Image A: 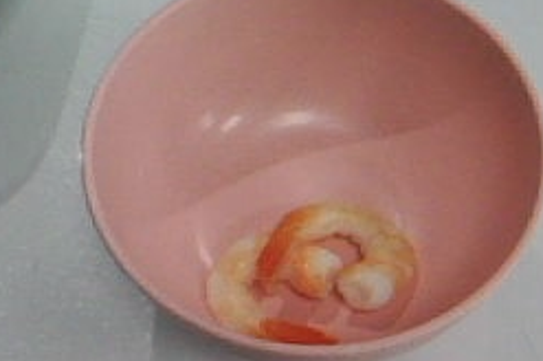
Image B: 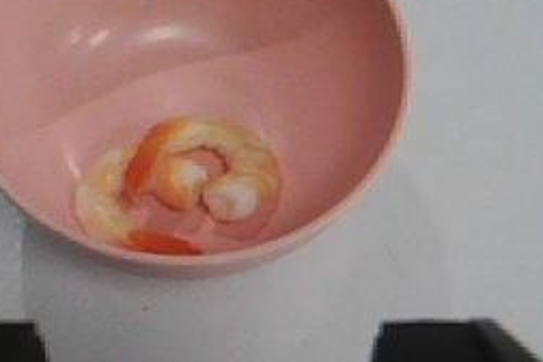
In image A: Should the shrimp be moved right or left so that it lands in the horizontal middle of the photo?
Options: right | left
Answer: left
